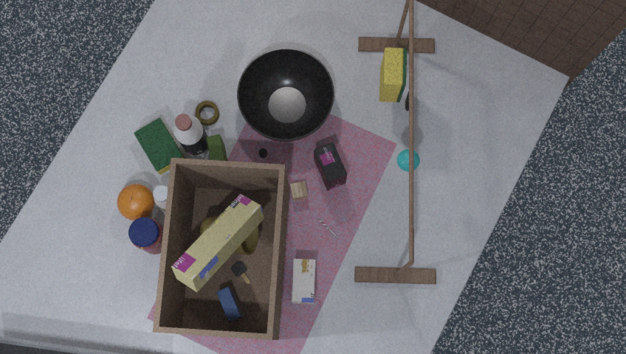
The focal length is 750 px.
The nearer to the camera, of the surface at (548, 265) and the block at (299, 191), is the block at (299, 191).
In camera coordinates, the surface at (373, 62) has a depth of 1.58 m.
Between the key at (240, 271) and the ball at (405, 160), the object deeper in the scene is the key.
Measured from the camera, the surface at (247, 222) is 1.30 m away.
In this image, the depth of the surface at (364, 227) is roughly 1.51 m.
